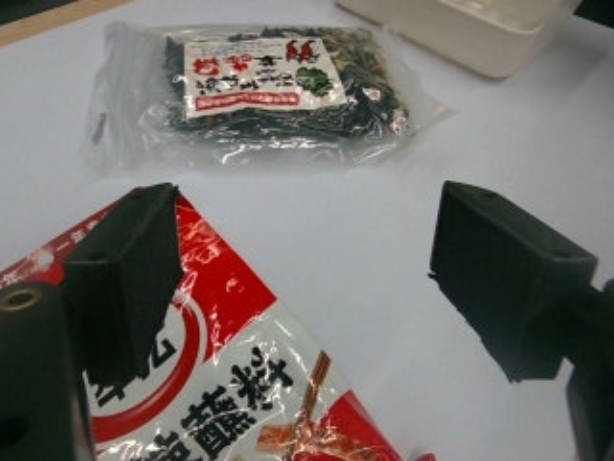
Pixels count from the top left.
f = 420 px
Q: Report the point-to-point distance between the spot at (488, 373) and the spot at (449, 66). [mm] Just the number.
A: 310
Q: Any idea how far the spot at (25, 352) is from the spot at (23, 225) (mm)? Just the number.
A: 228
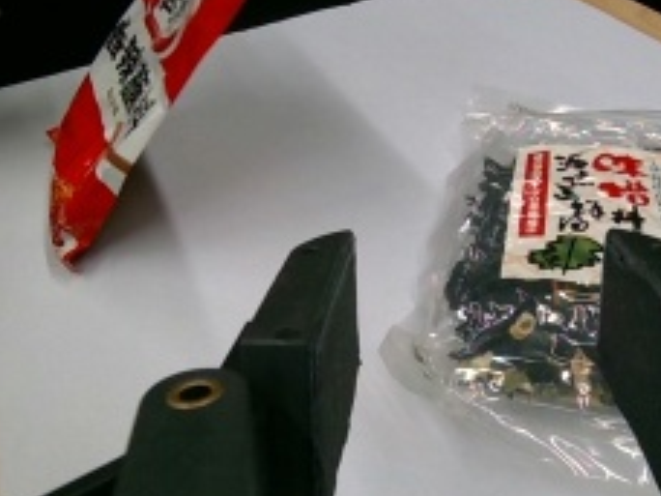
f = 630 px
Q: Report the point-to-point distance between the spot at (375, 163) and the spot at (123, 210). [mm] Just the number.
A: 155
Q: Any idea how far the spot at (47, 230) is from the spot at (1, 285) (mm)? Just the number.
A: 43
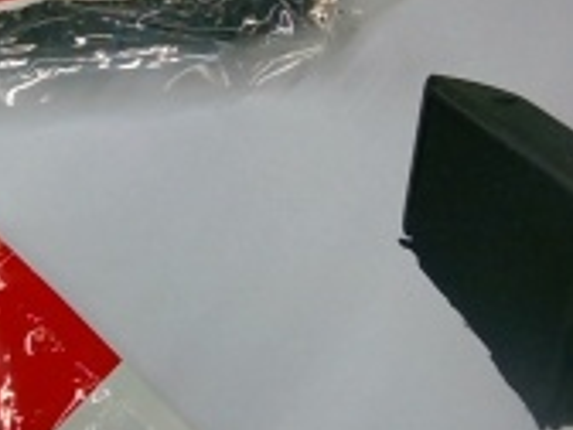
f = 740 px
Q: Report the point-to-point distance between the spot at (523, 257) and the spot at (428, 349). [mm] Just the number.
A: 170
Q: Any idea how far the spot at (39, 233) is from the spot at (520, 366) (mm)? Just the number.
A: 190
